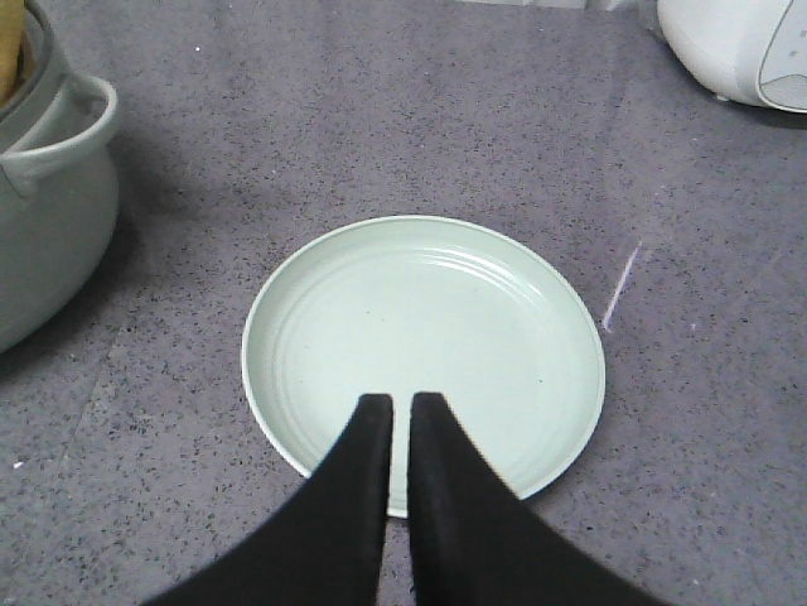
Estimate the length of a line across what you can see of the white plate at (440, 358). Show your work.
True span ≈ 19.3 cm
Endpoints: (246, 390), (596, 334)
Apparent span = √((596 − 246)² + (390 − 334)²) = 354 px
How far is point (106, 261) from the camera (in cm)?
40.8
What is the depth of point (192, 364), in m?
0.360
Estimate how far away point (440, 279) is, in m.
0.398
